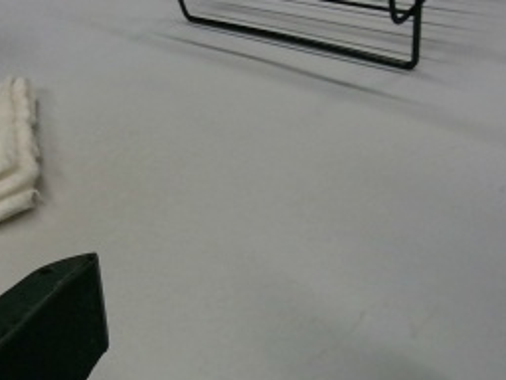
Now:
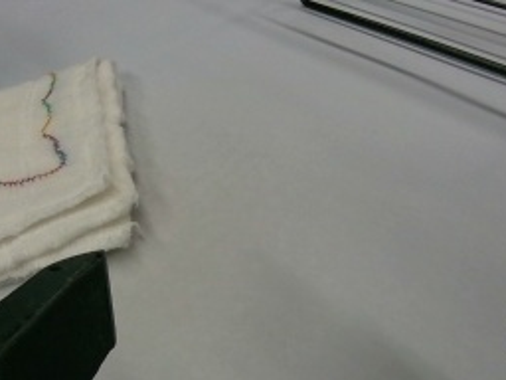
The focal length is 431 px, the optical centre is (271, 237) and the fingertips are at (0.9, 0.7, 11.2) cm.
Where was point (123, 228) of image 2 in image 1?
[24, 194]
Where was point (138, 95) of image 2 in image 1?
[50, 103]
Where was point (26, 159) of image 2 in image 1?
out of view
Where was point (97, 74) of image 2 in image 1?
[12, 88]
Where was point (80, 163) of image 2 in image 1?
out of view
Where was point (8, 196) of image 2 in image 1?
out of view
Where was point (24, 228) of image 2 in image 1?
out of view
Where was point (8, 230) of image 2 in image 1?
out of view
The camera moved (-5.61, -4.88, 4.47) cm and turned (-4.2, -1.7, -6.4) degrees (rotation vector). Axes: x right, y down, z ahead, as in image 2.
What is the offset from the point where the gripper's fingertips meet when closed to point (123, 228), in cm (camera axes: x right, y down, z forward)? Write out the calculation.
Same point in image 1: (24, 194)
Lens distortion: small
With the camera's turn undone = (24, 194) rotated by (4.2, 1.7, 6.4) degrees = (46, 136)
Shift in y = 136 - 228 = -92 px
Pixels from centre = 136 - 237 = -101 px
Depth = (focal length * move down - pixels from centre * move ahead) / shift = (431 * (-4.88) - (-101) * 4.47) / (-92) = (-2103.28 - (-451.47)) / (-92) = -1651.81 / (-92) = 18.0 cm
Right of the camera = (x - centre x) * depth / focal length = (123 - 271) * 18.0 / 431 = -6.2 cm
Down from the camera = (y - centre y) * depth / focal length = (228 - 237) * 18.0 / 431 = -0.4 cm
From the fingertips = (right, down, depth) - fingertips = (-6.2, -0.4, 18.0) - (0.9, 0.7, 11.2) = (-7.1, -1.1, 6.8) cm
Between the fingers? no
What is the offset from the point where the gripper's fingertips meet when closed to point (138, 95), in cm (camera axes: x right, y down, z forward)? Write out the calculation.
Same point in image 1: (50, 103)
Lens distortion: small
With the camera's turn undone = (50, 103) rotated by (4.2, 1.7, 6.4) degrees = (78, 46)
Shift in x = 78 - 138 = -60 px
Pixels from centre = 78 - 271 = -193 px
Depth = (focal length * move right - pixels from centre * move ahead) / shift = (431 * (-5.61) - (-193) * 4.47) / (-60) = (-2417.91 - (-862.71)) / (-60) = -1555.2 / (-60) = 25.9 cm
Right of the camera = (x - centre x) * depth / focal length = (138 - 271) * 25.9 / 431 = -8.0 cm
Down from the camera = (y - centre y) * depth / focal length = (95 - 237) * 25.9 / 431 = -8.5 cm
From the fingertips = (right, down, depth) - fingertips = (-8.0, -8.5, 25.9) - (0.9, 0.7, 11.2) = (-8.9, -9.2, 14.7) cm
Between the fingers? no
